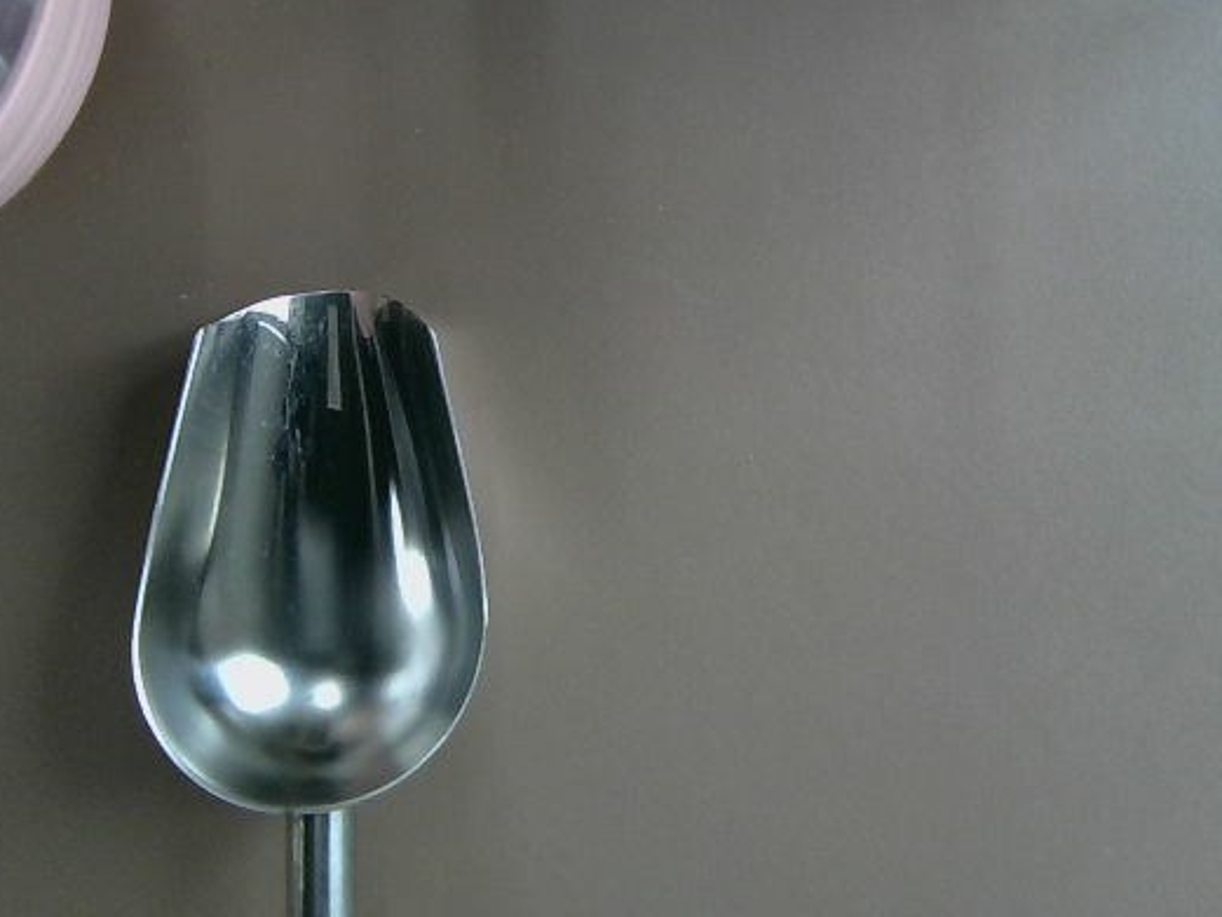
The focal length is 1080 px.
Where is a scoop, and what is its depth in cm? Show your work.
Position in the image: (315, 566)
Edges: (277, 813), (367, 296)
Span in pixels = √((367 - 277)² + (813 - 296)²) = 525 px
Real span ≈ 14.9 cm
Depth = focal length · real span / span in pixels = 1080 · 14.9 / 525 = 30.7 cm
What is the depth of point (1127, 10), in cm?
35.4
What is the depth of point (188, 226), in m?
0.336
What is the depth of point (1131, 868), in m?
0.359
